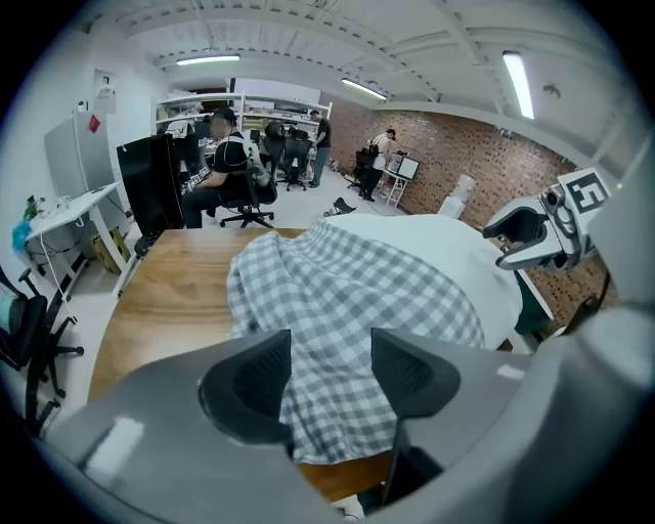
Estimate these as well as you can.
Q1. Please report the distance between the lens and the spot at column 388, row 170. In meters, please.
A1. From the viewpoint of this photo, the spot at column 388, row 170 is 2.97 m away.

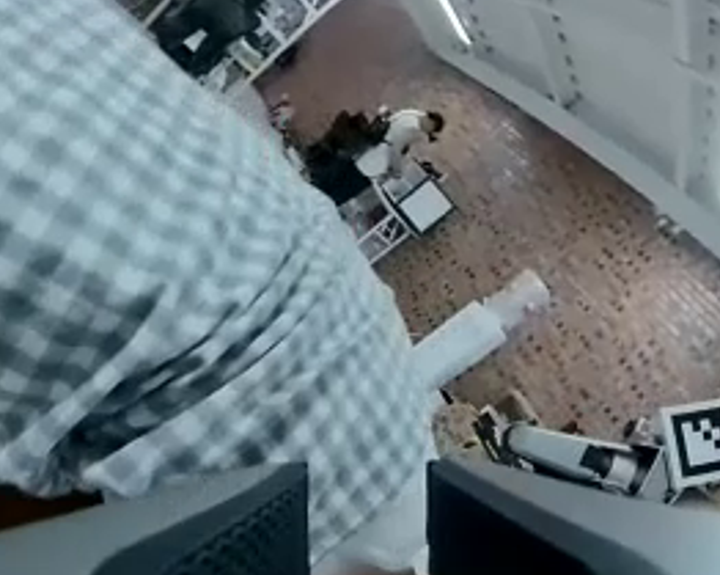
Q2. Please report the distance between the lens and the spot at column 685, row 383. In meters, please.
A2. From the viewpoint of this photo, the spot at column 685, row 383 is 2.54 m away.

